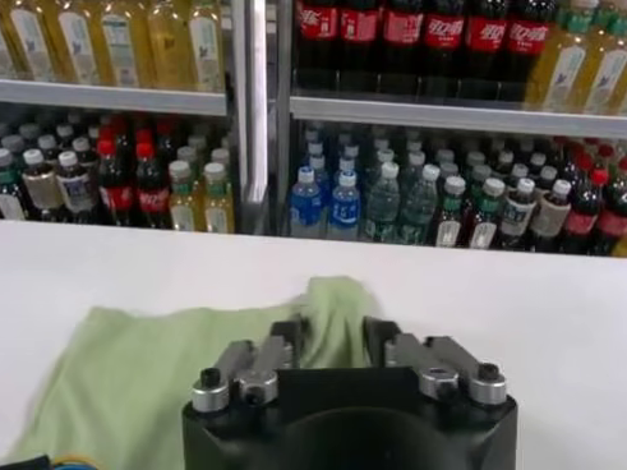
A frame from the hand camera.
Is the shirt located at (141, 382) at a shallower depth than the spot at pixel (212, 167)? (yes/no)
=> yes
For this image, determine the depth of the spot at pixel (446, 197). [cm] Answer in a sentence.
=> Along the camera's viewing axis, the spot at pixel (446, 197) is 84.8 centimeters out.
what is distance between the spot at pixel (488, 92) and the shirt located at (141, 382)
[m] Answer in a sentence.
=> The distance separating the spot at pixel (488, 92) and the shirt located at (141, 382) is roughly 0.751 meters.
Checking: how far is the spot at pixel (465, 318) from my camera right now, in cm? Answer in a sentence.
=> The spot at pixel (465, 318) appears at a camera distance of 24.6 centimeters.
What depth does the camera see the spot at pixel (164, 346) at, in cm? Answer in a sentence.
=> Measured from the camera, the spot at pixel (164, 346) is 23.7 centimeters away.
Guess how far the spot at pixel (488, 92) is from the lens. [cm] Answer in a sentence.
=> The depth of the spot at pixel (488, 92) is 75.7 centimeters.
